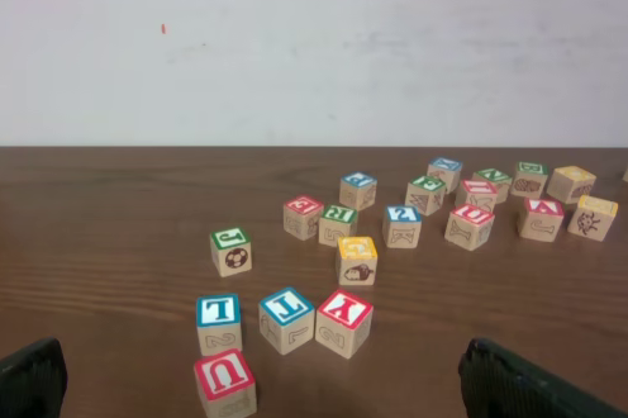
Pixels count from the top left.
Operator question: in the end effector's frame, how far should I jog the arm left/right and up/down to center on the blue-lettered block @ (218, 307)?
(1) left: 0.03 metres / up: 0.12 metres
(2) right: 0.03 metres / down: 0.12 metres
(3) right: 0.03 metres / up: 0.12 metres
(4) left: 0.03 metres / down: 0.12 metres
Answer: (4) left: 0.03 metres / down: 0.12 metres
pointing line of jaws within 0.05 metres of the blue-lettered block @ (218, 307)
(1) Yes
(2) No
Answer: (2) No
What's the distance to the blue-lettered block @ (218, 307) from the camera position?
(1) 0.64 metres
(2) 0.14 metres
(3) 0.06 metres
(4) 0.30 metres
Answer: (4) 0.30 metres
